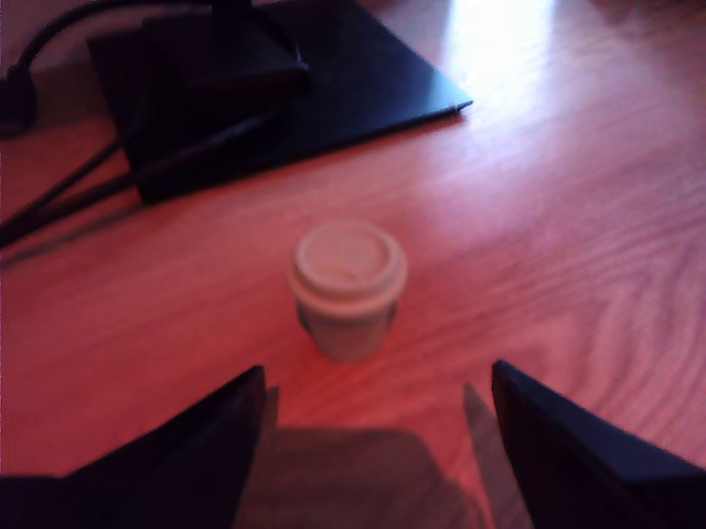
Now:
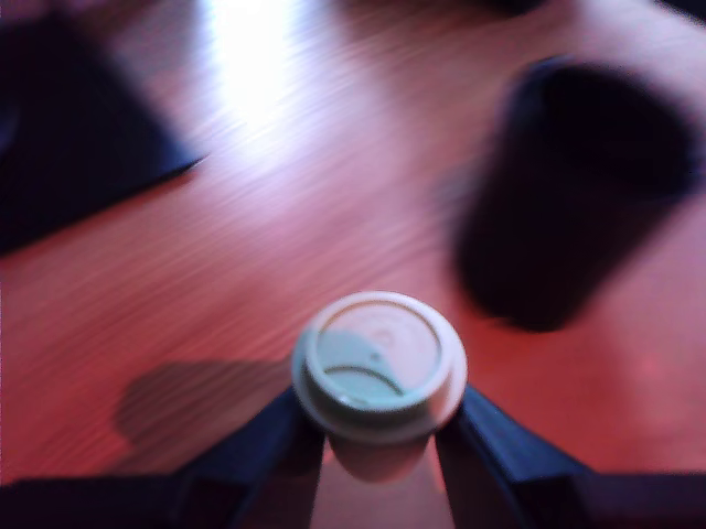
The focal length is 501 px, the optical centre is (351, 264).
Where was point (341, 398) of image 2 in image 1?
moved
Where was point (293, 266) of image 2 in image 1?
[580, 204]
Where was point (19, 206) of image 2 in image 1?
[302, 126]
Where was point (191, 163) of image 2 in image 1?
[459, 106]
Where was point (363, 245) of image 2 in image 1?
[661, 194]
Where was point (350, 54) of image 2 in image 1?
[610, 33]
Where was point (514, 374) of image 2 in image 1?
out of view
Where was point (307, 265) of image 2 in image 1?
[595, 205]
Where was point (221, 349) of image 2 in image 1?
[506, 271]
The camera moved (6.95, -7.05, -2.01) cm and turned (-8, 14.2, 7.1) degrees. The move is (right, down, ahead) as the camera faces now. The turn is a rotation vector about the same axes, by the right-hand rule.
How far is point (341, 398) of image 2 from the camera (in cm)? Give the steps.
Match in image 1: it moved, so can't triangulate
Depth by eye ≈ 9.0 cm
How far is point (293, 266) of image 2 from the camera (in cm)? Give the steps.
Match in image 1: (580, 204)
Lens distortion: small
Without the rotation = (580, 204) rotated by (8, -14.2, -7.1) degrees = (434, 119)
Shift in y = 119 - 266 = -147 px
Pixels from centre = 119 - 264 = -145 px
Depth = (focal length × move down - pixels from centre × move ahead) / shift = (501 × (-7.05) - (-145) × (-2.01)) / (-147) = (-3532.05 - 291.45) / (-147) = -3823.5 / (-147) = 26.0 cm
